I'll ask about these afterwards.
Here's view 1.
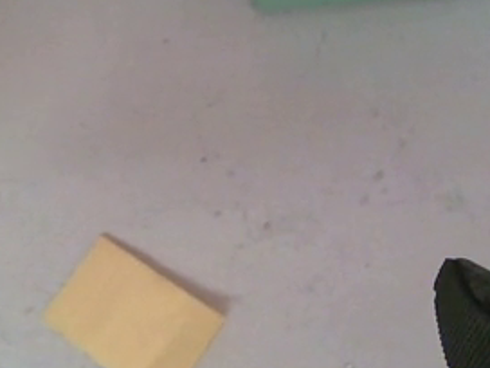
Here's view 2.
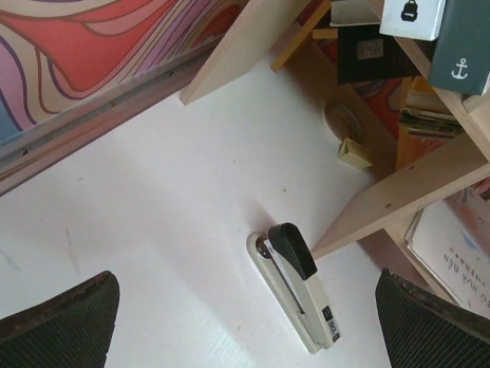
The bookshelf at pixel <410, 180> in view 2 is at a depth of 49 cm.
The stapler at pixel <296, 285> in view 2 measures 5 cm across.
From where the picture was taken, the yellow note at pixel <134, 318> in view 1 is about 35 cm away.
